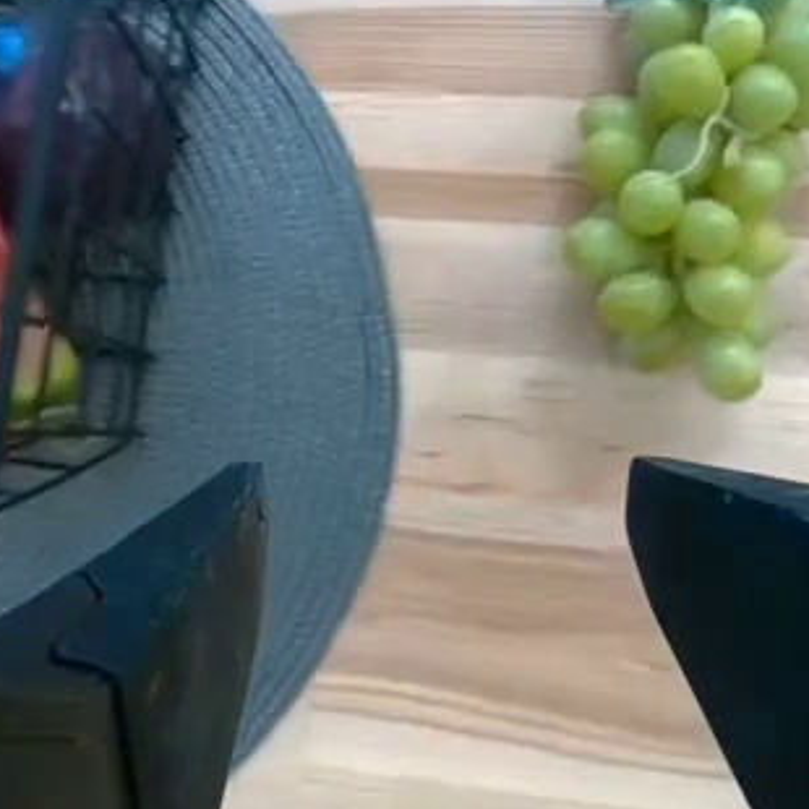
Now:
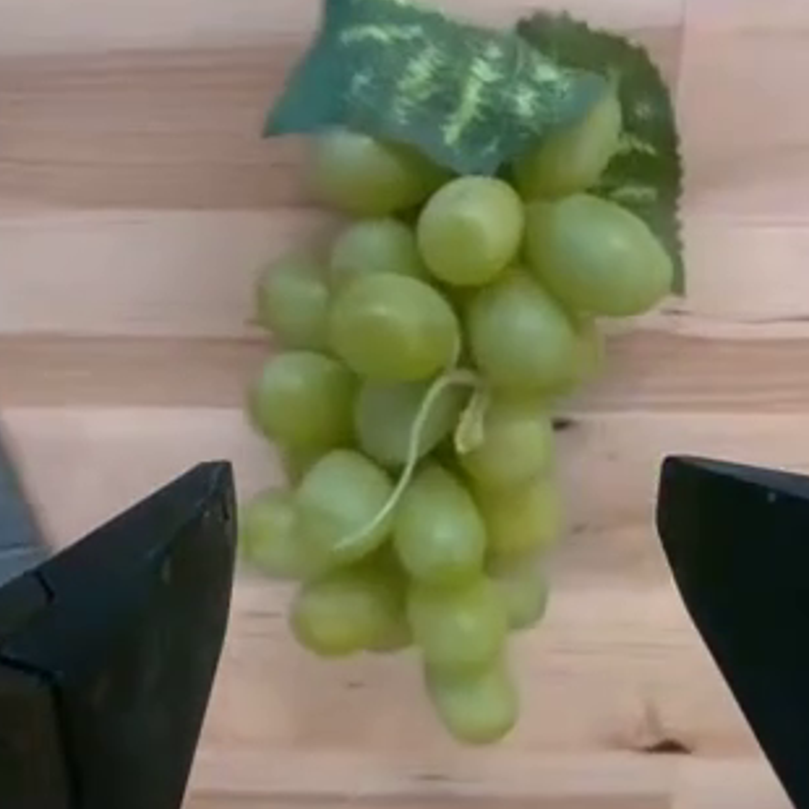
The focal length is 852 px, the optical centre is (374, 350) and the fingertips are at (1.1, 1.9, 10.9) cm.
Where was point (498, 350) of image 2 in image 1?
[751, 102]
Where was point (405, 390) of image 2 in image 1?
[691, 127]
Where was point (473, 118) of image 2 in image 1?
out of view
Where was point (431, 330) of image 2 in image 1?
[715, 79]
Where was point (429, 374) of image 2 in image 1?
[708, 111]
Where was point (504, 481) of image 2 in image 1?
[753, 197]
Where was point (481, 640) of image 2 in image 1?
[739, 301]
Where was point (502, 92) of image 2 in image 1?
out of view
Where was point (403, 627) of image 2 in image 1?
[677, 313]
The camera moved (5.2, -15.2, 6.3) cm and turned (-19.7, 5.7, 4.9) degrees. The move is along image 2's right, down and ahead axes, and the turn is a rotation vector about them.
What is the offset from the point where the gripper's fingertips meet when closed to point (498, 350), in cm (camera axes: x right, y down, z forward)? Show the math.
In image 1: (751, 102)
Lens distortion: small
With the camera's turn undone = (751, 102) rotated by (19.7, -5.7, -4.9) degrees = (674, -283)
Disparity in y = -283 - 350 = -633 px
Pixels from centre = -283 - 350 = -633 px
Depth = (focal length · move down - pixels from centre · move ahead) / disparity = (852 · (-15.2) - (-633) · 6.3) / (-633) = (-12950.4 - (-3987.9)) / (-633) = -8962.5 / (-633) = 14.2 cm
Right of the camera = (x - centre x) · depth / focal length = (498 - 374) · 14.2 / 852 = 2.1 cm
Down from the camera = (y - centre y) · depth / focal length = (350 - 350) · 14.2 / 852 = 0.0 cm
Offset = (right, down, depth) - fingertips = (2.1, 0.0, 14.2) - (1.1, 1.9, 10.9) = (1.0, -1.9, 3.3) cm
Between the fingers? no
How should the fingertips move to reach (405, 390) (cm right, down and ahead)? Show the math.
In image 1: (691, 127)
Lens distortion: small
With the camera's turn undone = (691, 127) rotated by (19.7, -5.7, -4.9) degrees = (606, -246)
Disparity in y = -246 - 390 = -636 px
Pixels from centre = -246 - 350 = -596 px
Depth = (focal length · move down - pixels from centre · move ahead) / disparity = (852 · (-15.2) - (-596) · 6.3) / (-636) = (-12950.4 - (-3754.8)) / (-636) = -9195.6 / (-636) = 14.5 cm
Right of the camera = (x - centre x) · depth / focal length = (405 - 374) · 14.5 / 852 = 0.5 cm
Down from the camera = (y - centre y) · depth / focal length = (390 - 350) · 14.5 / 852 = 0.7 cm
Offset = (right, down, depth) - fingertips = (0.5, 0.7, 14.5) - (1.1, 1.9, 10.9) = (-0.6, -1.2, 3.6) cm
Between the fingers? no
